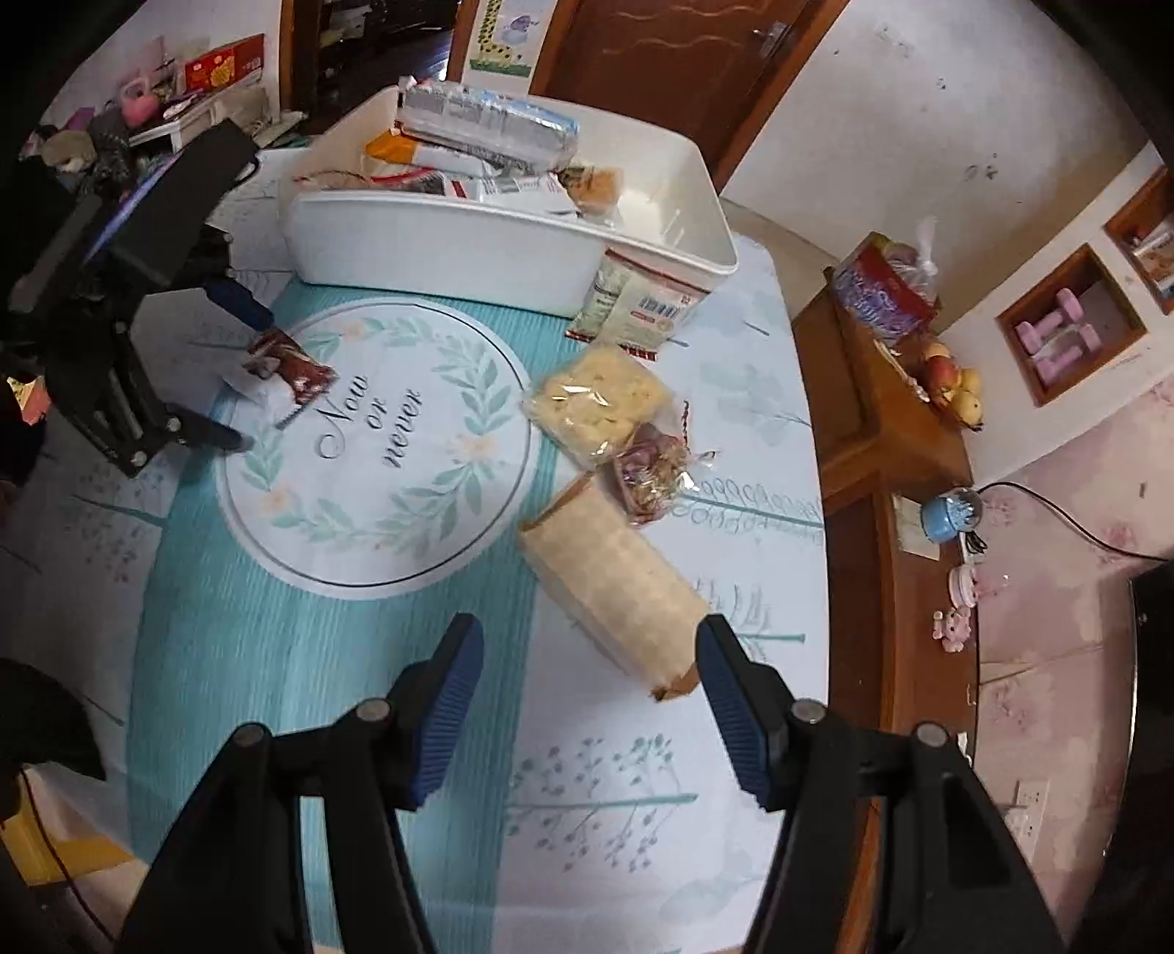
red-and-white pouch pixel ... x=635, y=301
object width the long tan pack ... 60 mm
white bin pixel ... x=505, y=250
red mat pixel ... no red mat visible
